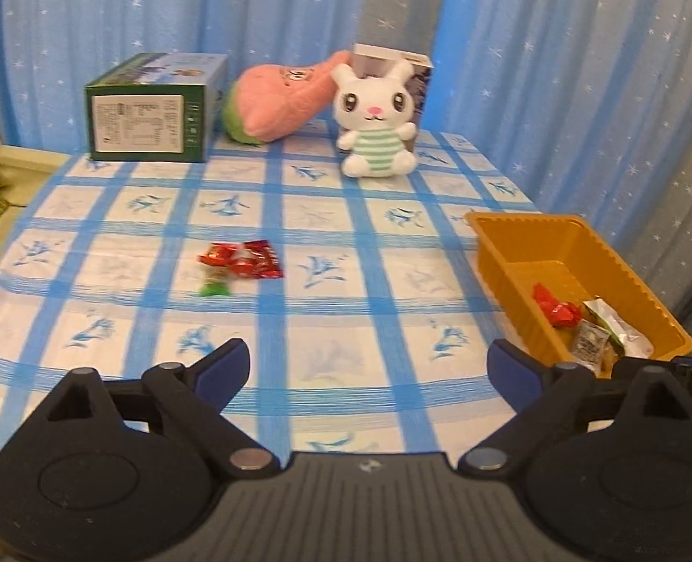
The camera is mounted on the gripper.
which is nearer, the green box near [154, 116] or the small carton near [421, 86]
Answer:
green box
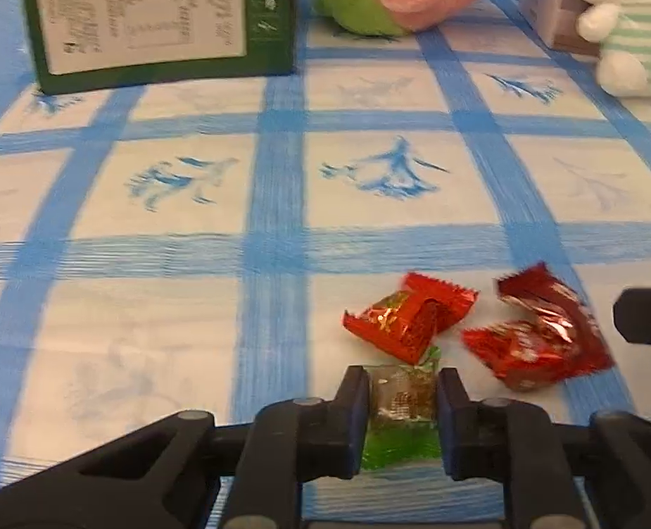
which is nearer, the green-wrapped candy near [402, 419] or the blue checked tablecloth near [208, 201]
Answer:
green-wrapped candy
